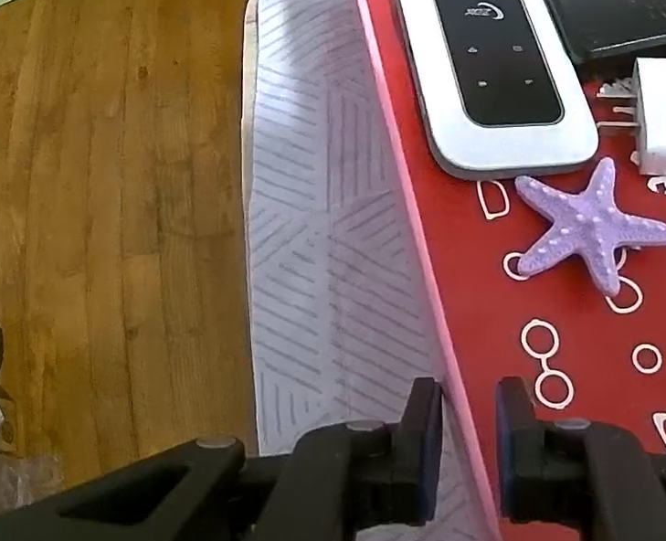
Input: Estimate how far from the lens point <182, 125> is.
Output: 1.156 meters
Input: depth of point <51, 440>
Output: 1.000 meters
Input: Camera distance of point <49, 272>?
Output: 1.108 meters
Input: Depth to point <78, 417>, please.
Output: 1.004 meters
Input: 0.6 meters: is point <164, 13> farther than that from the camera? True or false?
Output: true
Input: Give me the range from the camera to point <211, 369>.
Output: 0.982 meters
